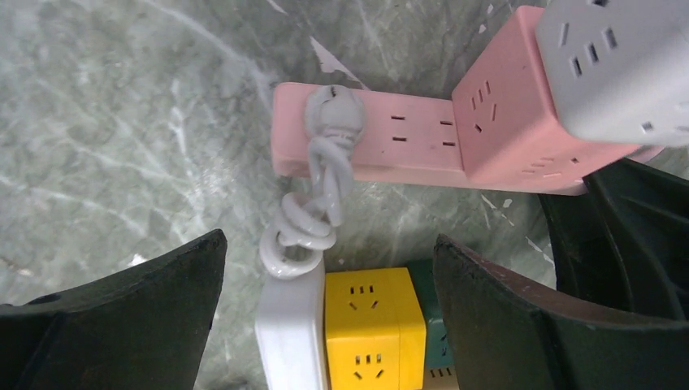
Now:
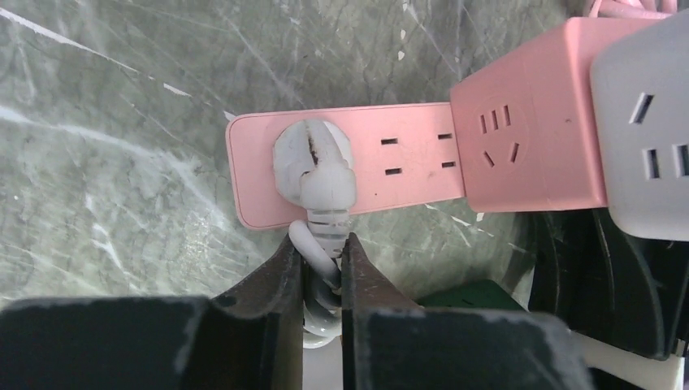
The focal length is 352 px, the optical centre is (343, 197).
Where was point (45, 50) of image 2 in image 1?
out of view
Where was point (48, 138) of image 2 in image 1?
[158, 19]
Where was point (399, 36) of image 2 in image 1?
[486, 9]
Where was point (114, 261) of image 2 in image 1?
[180, 145]
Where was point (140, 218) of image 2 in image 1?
[212, 114]
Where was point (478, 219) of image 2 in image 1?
[504, 206]
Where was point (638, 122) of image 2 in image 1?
moved
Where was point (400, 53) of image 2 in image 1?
[482, 26]
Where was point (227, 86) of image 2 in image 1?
[320, 14]
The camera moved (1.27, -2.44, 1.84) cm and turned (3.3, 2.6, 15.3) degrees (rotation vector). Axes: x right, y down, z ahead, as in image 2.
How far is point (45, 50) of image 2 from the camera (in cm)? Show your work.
Same point in image 1: out of view, so can't triangulate
Estimated depth ≈ 14.7 cm
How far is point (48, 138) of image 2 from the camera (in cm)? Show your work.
Same point in image 1: (158, 19)
Lens distortion: small
With the camera's turn undone = (158, 19) rotated by (-3.3, -2.6, -15.3) degrees = (103, 96)
Shift in x = 103 − 48 = 55 px
Pixels from centre = 103 − 343 = -240 px
Depth = (focal length × move right − pixels from centre × move ahead) / shift = (352 × 1.27 − (-240) × 1.84) / 55 = (447.04 − (-441.6)) / 55 = 888.64 / 55 = 16.2 cm
